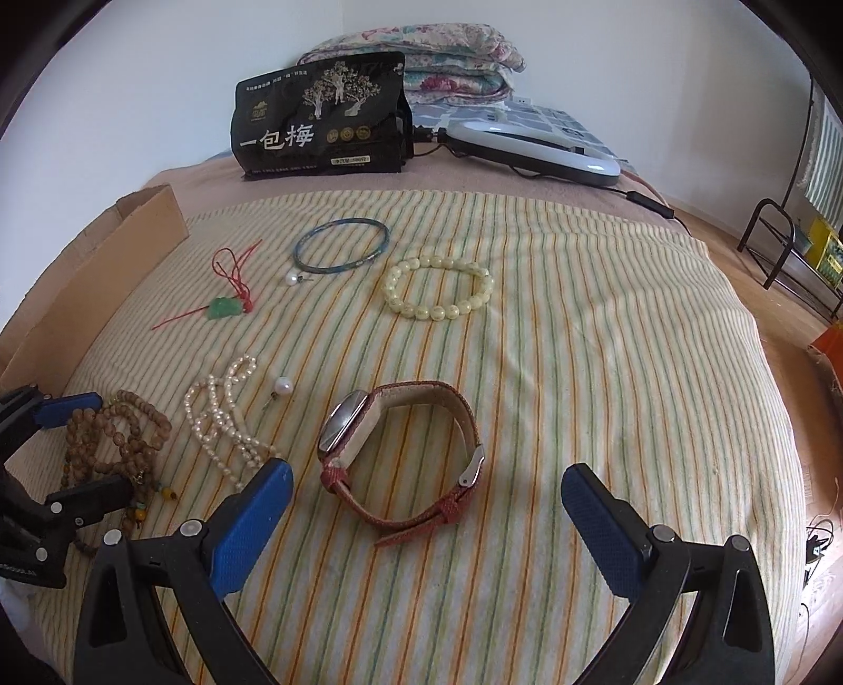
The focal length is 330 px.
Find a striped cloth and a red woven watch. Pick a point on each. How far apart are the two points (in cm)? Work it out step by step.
Striped cloth: pixel (613, 350), depth ~ 15.5 cm
Red woven watch: pixel (355, 417), depth ~ 11.6 cm
Difference across the image ~ 13.1 cm
Depth difference = 15.5 - 11.6 = 3.9 cm
Straight-line distance = sqrt(difference across the image**2 + depth difference**2) = sqrt(13.1**2 + 3.9**2) = 13.7 cm
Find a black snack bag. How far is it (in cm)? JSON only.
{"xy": [337, 115], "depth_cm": 27.5}
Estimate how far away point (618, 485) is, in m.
0.115
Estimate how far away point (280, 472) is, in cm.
9.5
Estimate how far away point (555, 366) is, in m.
0.149
